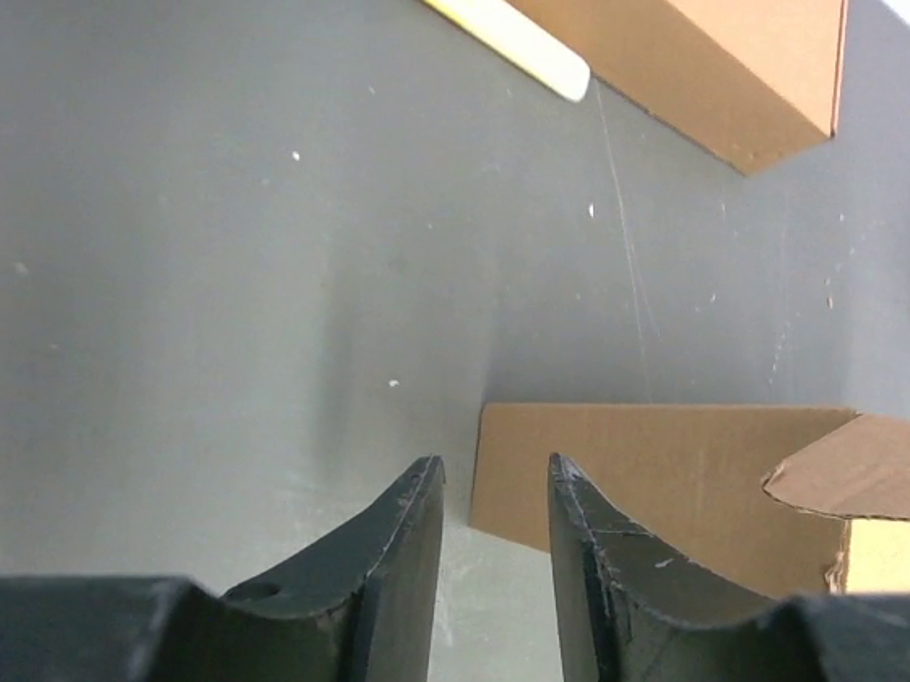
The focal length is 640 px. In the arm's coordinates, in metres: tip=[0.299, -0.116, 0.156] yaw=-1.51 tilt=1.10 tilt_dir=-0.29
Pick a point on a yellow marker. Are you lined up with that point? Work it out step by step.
Yellow marker: at (493, 21)
Where the gripper would land if lowered straight down: (307, 468)
Error right in the picture ≈ 0.078 m
Error up in the picture ≈ 0.221 m
Picture right, in the arm's axes = (cos(yaw), sin(yaw)) = (cos(-1.51), sin(-1.51)) = (0.061, -0.998)
Picture up, in the arm's axes = (-sin(yaw), cos(yaw)) = (0.998, 0.061)
Move = error right × picture right + error up × picture up = 0.078 × (0.061, -0.998) + 0.221 × (0.998, 0.061) = (0.225, -0.064) m
Target = tip + move = (0.299, -0.116) + (0.225, -0.064) = (0.524, -0.180) m
Length of the move = √(0.225² + (-0.064)²) = 0.234 m
Lined up (within 0.02 m)? 0.234 ≥ 0.02, so no
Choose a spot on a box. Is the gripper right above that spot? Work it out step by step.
Box: at (743, 75)
Where the gripper would land if lowered straight down: (307, 468)
Error right in the picture ≈ 0.218 m
Error up in the picture ≈ 0.219 m
Picture right, in the arm's axes = (cos(yaw), sin(yaw)) = (cos(-1.51), sin(-1.51)) = (0.061, -0.998)
Picture up, in the arm's axes = (-sin(yaw), cos(yaw)) = (0.998, 0.061)
Move = error right × picture right + error up × picture up = 0.218 × (0.061, -0.998) + 0.219 × (0.998, 0.061) = (0.232, -0.204) m
Target = tip + move = (0.299, -0.116) + (0.232, -0.204) = (0.531, -0.320) m
Length of the move = √(0.232² + (-0.204)²) = 0.309 m
Lined up (within 0.02 m)? 0.309 ≥ 0.02, so no
